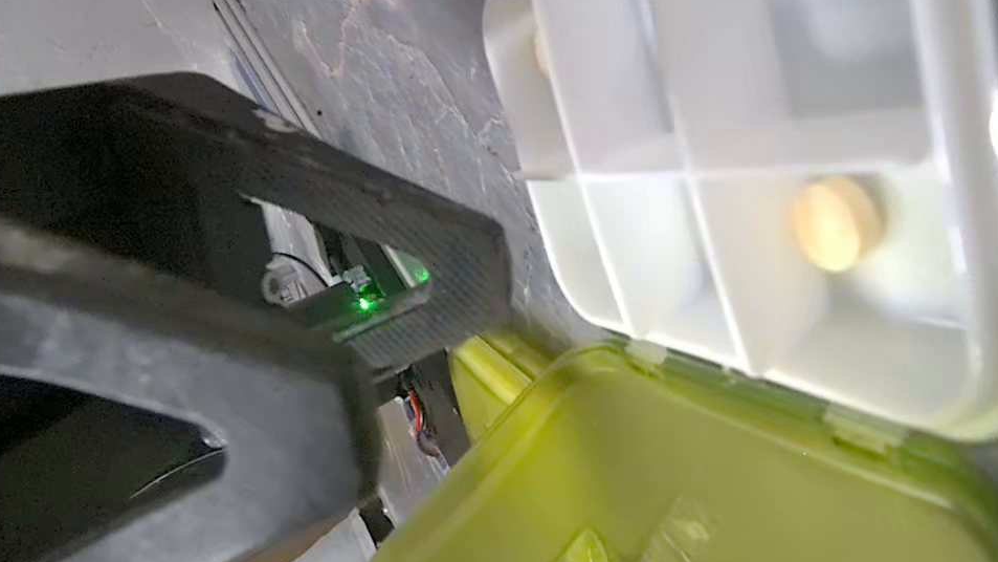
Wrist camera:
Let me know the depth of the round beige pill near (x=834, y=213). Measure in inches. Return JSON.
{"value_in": 3.3}
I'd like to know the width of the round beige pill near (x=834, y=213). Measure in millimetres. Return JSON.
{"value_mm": 10}
